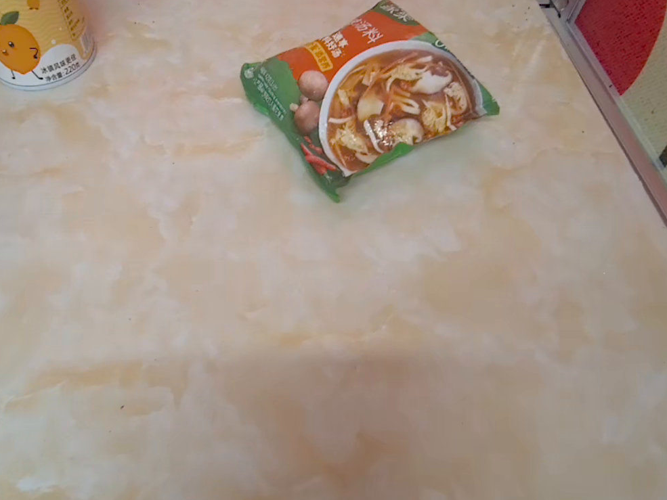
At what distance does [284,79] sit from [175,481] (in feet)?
0.73

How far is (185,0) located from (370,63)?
191 mm

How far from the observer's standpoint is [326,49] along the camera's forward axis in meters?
0.30

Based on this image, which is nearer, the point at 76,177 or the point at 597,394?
the point at 597,394

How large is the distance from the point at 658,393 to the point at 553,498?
7.7 cm

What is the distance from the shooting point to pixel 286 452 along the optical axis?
19.3 centimetres

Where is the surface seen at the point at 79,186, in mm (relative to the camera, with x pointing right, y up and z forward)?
(-155, 36, 258)

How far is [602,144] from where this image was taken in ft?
1.07

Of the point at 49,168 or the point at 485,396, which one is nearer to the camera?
the point at 485,396

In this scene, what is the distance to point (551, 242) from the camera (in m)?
0.28

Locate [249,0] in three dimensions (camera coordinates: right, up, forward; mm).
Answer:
(-73, 192, 386)

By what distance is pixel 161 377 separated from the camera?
202mm

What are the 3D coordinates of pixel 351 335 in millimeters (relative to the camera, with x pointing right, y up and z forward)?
(7, -40, 230)

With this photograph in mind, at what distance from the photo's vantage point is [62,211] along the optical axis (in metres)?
0.25

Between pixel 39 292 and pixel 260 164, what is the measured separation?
0.15m

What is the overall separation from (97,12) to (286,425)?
1.142ft

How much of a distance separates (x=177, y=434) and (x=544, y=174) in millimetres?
254

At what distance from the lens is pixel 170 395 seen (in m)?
0.20

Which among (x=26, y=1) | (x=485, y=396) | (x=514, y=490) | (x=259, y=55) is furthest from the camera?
(x=259, y=55)

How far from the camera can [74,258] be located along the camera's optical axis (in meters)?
0.23

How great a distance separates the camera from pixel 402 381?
0.723 feet

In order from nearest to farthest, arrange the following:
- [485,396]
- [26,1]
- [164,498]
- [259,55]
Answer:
[164,498]
[485,396]
[26,1]
[259,55]

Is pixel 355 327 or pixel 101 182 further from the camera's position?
pixel 101 182
